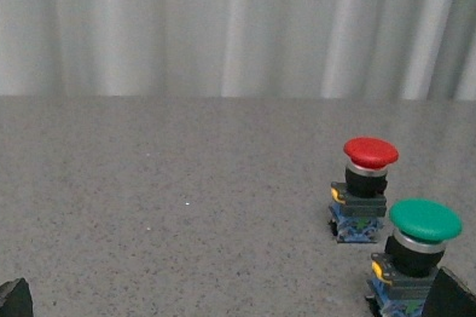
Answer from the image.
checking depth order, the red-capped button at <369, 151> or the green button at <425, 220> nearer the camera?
the green button
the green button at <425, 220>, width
It's about 0.037 meters across.
